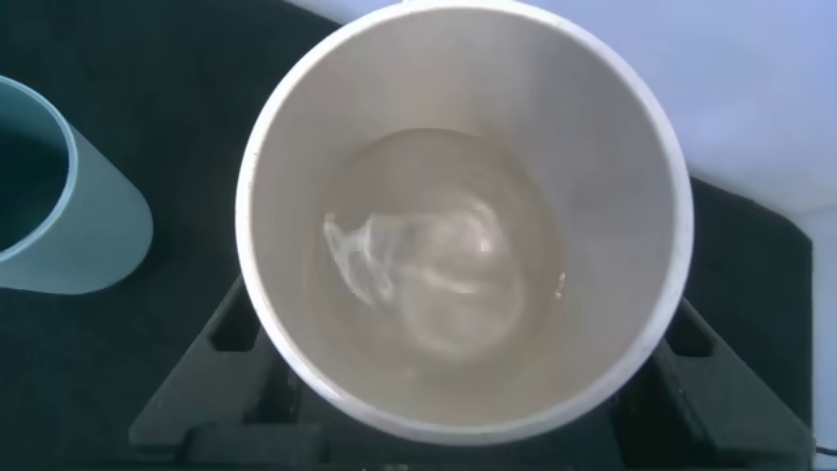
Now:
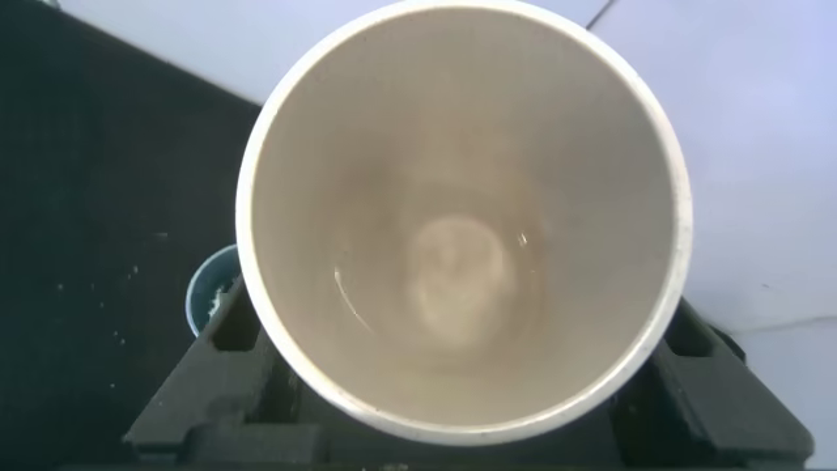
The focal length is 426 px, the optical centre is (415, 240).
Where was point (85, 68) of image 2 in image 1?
out of view
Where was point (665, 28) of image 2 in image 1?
out of view
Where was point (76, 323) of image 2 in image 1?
out of view
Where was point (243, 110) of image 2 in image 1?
out of view
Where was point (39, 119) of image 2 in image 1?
out of view
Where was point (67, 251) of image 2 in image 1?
out of view
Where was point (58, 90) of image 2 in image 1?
out of view
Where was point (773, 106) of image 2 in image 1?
out of view
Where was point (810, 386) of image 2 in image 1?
out of view
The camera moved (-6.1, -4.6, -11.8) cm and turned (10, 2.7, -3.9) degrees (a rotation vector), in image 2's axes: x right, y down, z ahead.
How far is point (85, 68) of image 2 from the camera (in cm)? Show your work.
In image 1: out of view, so can't triangulate
Depth by eye: about 36.5 cm
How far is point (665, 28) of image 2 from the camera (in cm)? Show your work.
In image 1: out of view, so can't triangulate
Depth by eye: about 26.1 cm
